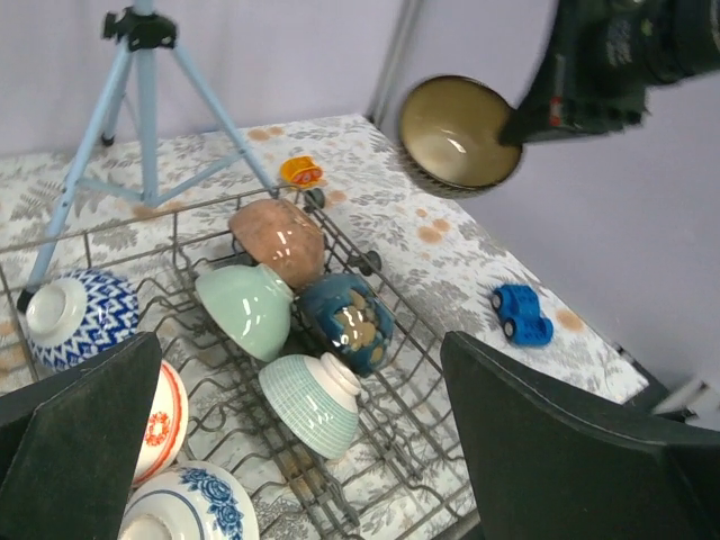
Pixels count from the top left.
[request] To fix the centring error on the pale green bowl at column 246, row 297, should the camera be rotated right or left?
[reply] left
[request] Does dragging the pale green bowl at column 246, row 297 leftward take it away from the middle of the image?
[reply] yes
